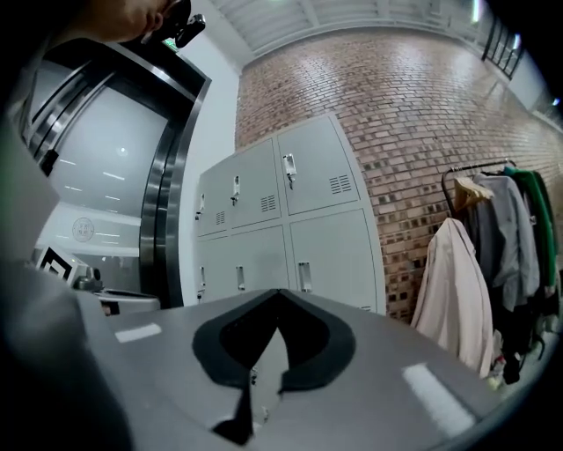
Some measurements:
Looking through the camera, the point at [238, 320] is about 59 mm away.
